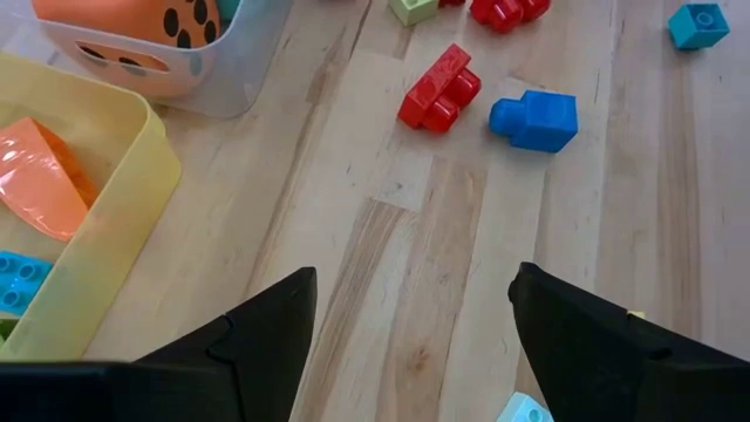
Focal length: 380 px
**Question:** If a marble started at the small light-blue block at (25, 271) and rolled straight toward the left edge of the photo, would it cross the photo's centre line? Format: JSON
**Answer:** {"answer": "no"}

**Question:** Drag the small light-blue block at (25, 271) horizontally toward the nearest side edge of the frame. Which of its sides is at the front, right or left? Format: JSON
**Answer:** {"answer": "left"}

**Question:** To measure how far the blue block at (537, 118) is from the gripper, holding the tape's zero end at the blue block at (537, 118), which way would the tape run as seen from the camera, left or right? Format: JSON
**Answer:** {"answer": "left"}

